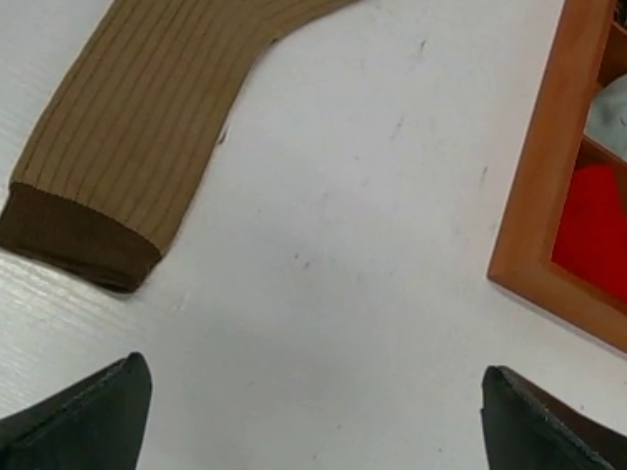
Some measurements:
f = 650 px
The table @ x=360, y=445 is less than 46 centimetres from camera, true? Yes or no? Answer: Yes.
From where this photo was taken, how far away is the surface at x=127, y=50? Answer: 33.1 centimetres.
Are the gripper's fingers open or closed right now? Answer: Open
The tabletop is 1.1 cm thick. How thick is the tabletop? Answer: 1.1 cm
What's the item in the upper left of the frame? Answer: It's a brown ribbed sock with a darker cuff.
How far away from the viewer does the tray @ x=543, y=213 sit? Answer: 36.7 centimetres.
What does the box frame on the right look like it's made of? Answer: It looks like reddish-brown wood.
